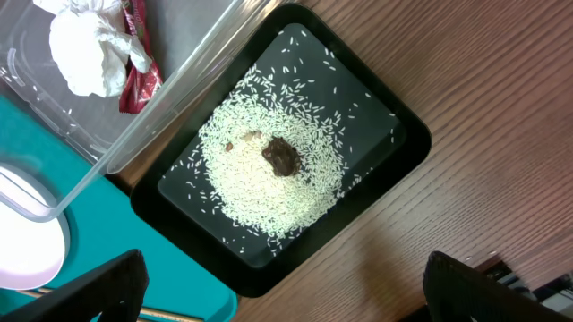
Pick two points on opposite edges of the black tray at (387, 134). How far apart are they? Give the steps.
Actual span ≈ 19.9 cm
Opposite edges: (206, 95), (341, 229)
Apparent span = √((341 − 206)² + (229 − 95)²) = 190 px
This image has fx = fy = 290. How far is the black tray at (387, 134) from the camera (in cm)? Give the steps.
Distance from the camera = focal length × actual span / apparent span = 290 × 19.9 / 190 = 30.4 cm
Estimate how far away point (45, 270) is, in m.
0.395
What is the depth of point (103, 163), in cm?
23.1
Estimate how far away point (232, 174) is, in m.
0.329
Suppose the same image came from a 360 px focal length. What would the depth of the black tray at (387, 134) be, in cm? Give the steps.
Distance from the camera = focal length × actual span / apparent span = 360 × 19.9 / 190 = 37.7 cm
